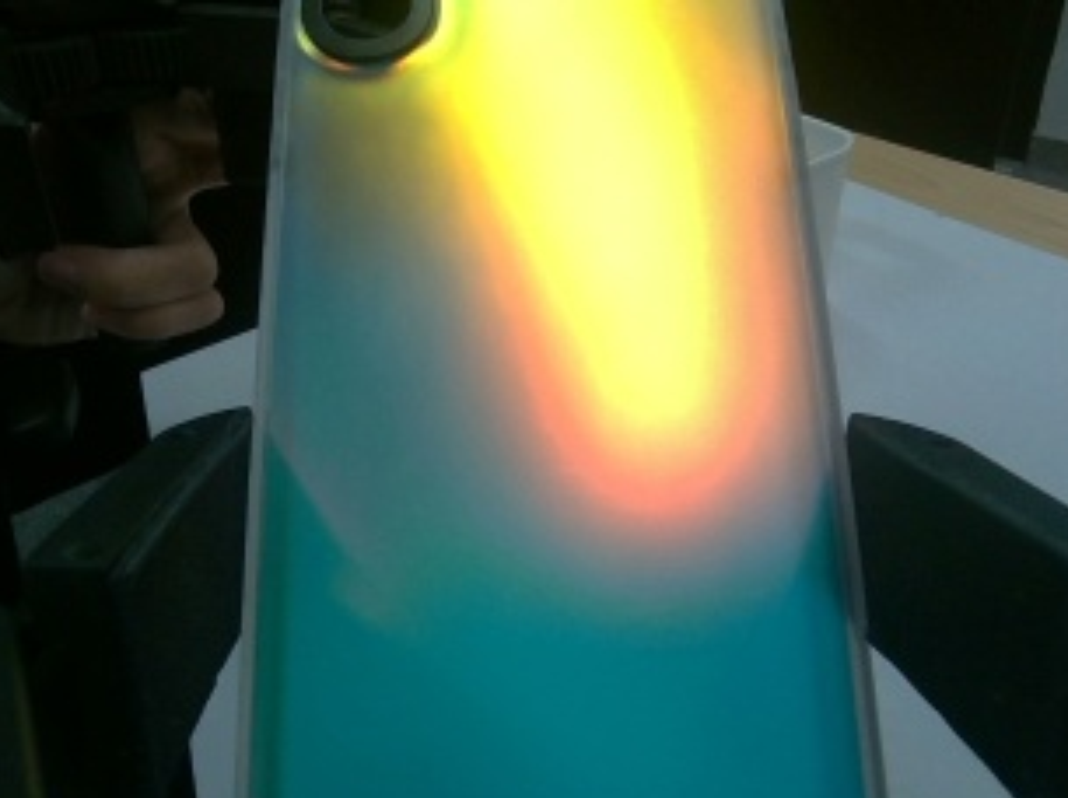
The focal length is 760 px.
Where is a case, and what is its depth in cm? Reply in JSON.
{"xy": [558, 435], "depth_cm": 8.0}
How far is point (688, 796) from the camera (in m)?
0.07
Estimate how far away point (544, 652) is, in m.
0.08
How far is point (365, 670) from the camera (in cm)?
7.7
